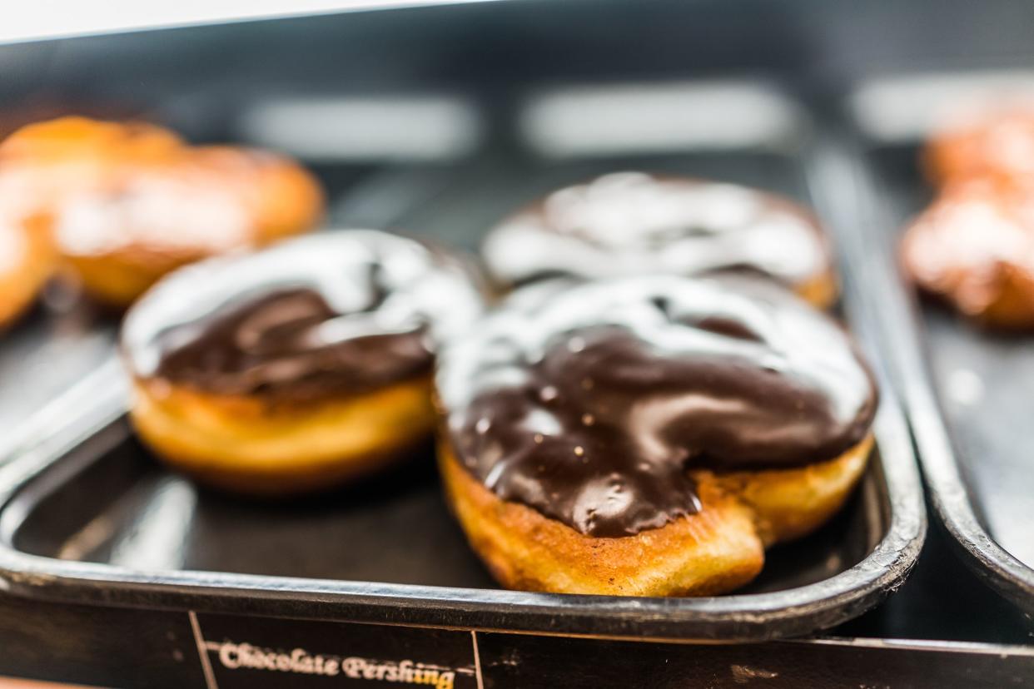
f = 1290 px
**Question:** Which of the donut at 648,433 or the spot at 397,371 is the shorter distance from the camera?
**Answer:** The donut at 648,433.

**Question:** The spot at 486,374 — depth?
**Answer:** About 13.6 in.

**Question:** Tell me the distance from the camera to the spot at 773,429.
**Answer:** About 12.4 in.

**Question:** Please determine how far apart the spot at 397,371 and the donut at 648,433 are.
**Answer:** About 3.3 in.

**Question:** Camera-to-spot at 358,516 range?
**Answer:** About 14.8 in.

